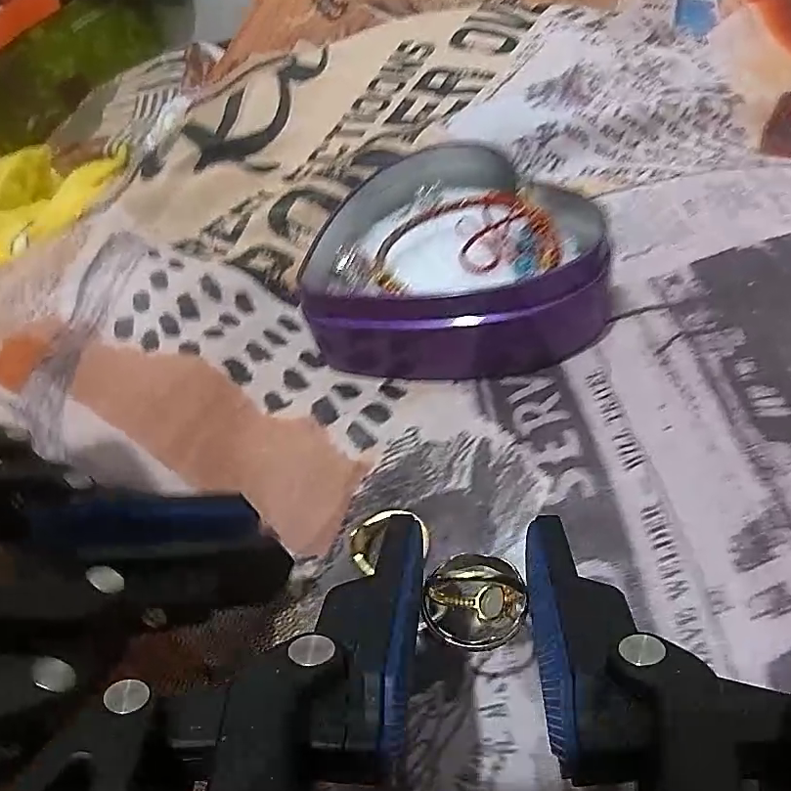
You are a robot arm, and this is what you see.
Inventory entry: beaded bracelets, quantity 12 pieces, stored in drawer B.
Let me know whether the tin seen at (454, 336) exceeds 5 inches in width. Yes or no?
no
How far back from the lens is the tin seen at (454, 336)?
6.9 inches.
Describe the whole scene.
A gripper with dark jaws and blue inner pads reaches over a printed cloth, with a small round object holding gold-coloured jewellery between its jaws. Beyond it sits a purple heart-shaped container with colourful beaded pieces inside. Something bright yellow lies at the left edge.
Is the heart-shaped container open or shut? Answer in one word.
Open
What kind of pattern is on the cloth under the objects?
Newspaper-style print with lettering
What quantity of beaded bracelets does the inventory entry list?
12 pieces
